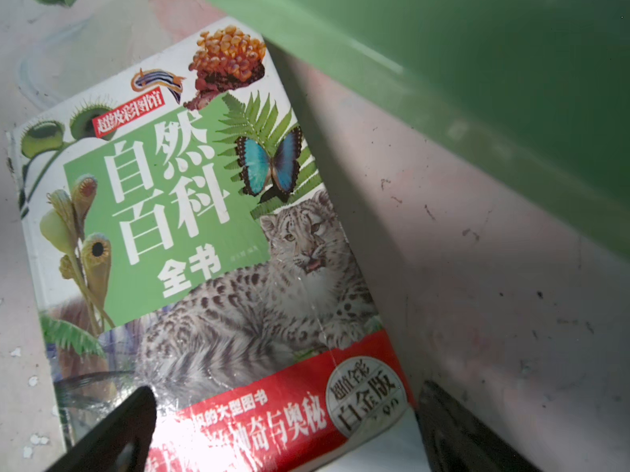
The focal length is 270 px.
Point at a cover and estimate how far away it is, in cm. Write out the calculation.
Location: (202, 290)
Edges: (43, 336), (336, 215)
Span in the image = √((336 − 43)² + (336 − 215)²) = 317 px
True span ≈ 17.8 cm
Depth = focal length × true span ÷ span in the image = 270 × 17.8 ÷ 317 = 15.2 cm
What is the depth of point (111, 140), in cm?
16.4
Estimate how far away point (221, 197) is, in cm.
14.9
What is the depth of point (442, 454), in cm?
8.0
